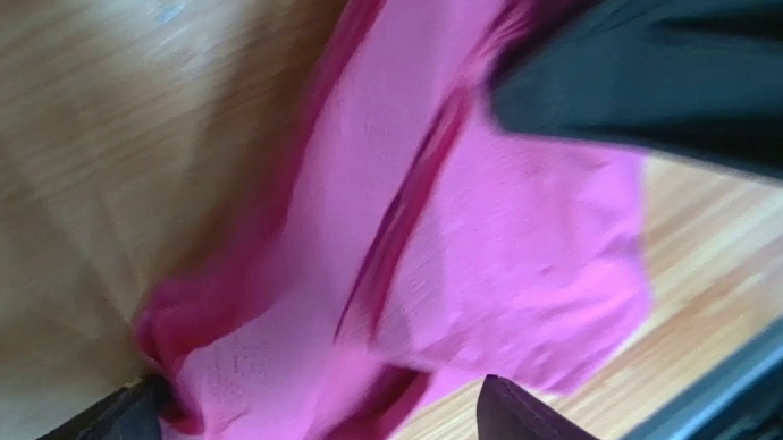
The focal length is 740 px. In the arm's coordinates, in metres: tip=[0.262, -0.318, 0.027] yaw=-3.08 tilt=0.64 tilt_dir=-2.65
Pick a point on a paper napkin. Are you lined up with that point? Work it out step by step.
Paper napkin: at (404, 292)
Going straight down, the gripper lands at: (295, 367)
Error right in the image: about 0.027 m
Error up in the image: about 0.011 m
Image right, in the arm's axes = (cos(yaw), sin(yaw)) = (cos(-3.08), sin(-3.08)) = (-0.998, -0.062)
Image up, in the arm's axes = (-sin(yaw), cos(yaw)) = (0.062, -0.998)
Move = error right * image right + error up * image up = 0.027 * (-0.998, -0.062) + 0.011 * (0.062, -0.998) = (-0.026, -0.013) m
Target = tip + move = (0.262, -0.318) + (-0.026, -0.013) = (0.236, -0.331) m
Length of the move = sqrt((-0.026)^2 + (-0.013)^2) = 0.029 m
Lined up (within 0.02 m)? 0.029 >= 0.02, so no
